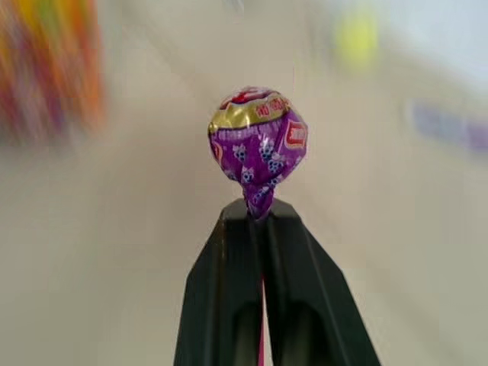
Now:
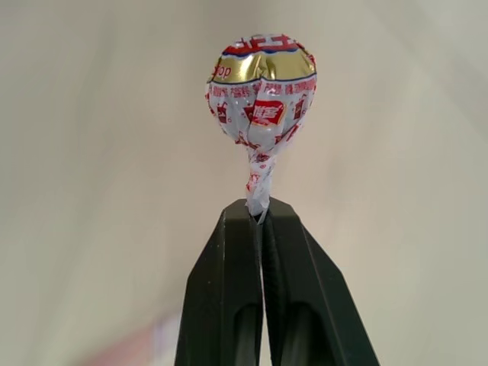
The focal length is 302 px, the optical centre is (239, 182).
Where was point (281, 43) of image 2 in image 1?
moved
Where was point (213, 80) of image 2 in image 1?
moved
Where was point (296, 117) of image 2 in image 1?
moved
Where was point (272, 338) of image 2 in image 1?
on the gripper
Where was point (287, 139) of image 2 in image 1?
moved
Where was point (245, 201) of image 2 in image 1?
moved
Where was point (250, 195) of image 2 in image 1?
moved
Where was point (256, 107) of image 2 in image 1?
moved
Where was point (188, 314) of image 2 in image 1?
on the gripper
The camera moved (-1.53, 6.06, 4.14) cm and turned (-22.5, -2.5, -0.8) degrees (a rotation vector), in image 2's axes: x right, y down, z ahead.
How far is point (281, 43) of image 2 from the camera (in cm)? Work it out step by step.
In image 1: it moved, so can't triangulate
Depth by eye ≈ 7.5 cm
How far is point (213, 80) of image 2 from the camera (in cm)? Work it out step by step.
In image 1: it moved, so can't triangulate
Depth by eye ≈ 7.8 cm
